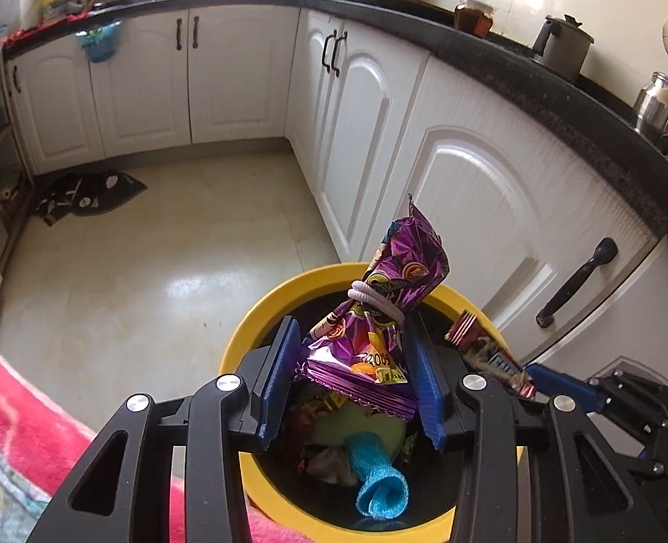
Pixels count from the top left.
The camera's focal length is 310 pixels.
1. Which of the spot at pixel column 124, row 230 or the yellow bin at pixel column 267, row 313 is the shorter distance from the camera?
yellow bin at pixel column 267, row 313
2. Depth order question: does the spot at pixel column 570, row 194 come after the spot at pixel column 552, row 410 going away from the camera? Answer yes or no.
yes
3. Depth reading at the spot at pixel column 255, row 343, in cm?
25.1
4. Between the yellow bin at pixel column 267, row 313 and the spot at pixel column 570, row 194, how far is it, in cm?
30.2
